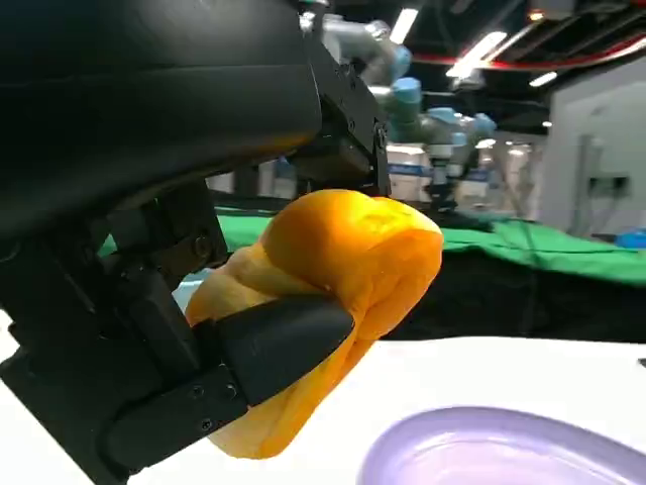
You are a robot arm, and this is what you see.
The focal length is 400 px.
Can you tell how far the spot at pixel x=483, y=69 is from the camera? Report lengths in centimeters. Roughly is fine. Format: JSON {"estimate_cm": 543}
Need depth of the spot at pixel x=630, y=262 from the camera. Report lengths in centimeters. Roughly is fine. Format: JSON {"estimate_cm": 74}
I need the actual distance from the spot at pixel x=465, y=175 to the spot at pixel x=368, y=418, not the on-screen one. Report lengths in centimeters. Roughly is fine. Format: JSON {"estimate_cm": 106}
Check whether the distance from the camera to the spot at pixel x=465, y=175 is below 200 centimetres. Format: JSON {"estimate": true}
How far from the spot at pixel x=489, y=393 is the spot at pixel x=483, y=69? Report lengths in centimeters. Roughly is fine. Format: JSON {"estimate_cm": 602}
